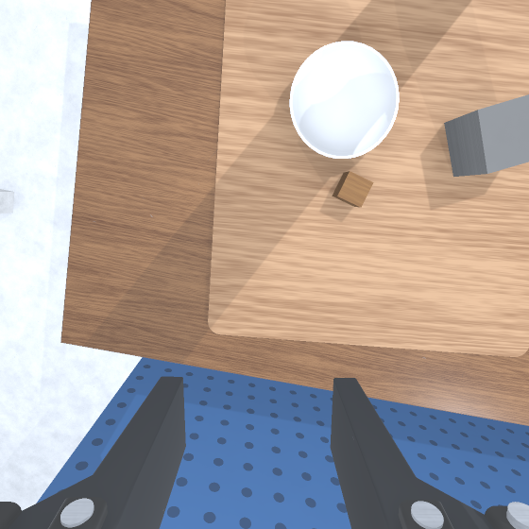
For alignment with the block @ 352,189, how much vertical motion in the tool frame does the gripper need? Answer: up by 7.3 centimetres
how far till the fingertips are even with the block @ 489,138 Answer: 26.5 centimetres
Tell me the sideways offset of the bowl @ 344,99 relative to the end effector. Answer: right by 9.0 centimetres
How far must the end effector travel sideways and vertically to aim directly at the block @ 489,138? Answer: right by 22.3 centimetres; up by 12.1 centimetres
